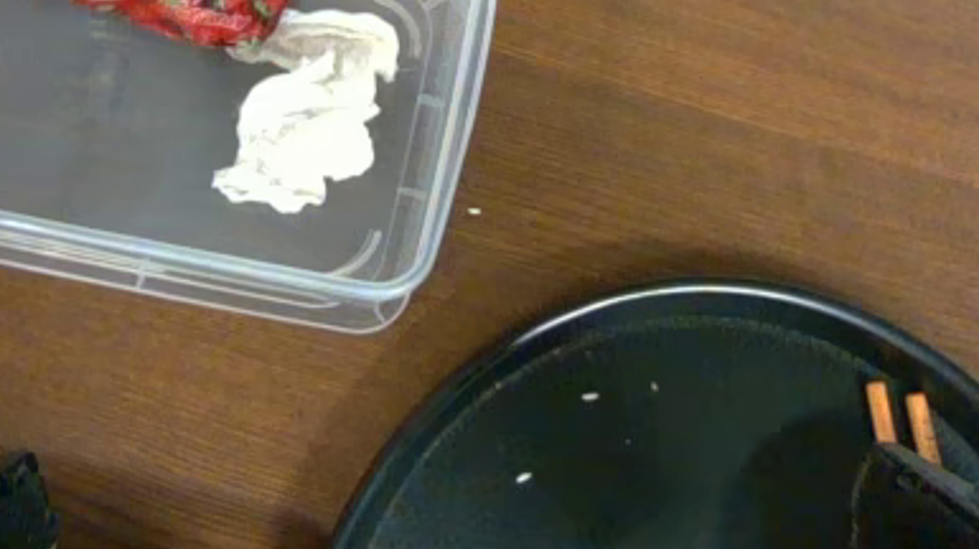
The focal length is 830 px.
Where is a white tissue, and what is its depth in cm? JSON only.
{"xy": [334, 47], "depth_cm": 37.2}
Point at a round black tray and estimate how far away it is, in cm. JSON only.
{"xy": [598, 512], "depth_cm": 35.7}
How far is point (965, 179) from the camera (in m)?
0.43
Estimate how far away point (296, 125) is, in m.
0.36
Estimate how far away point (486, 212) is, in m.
0.40
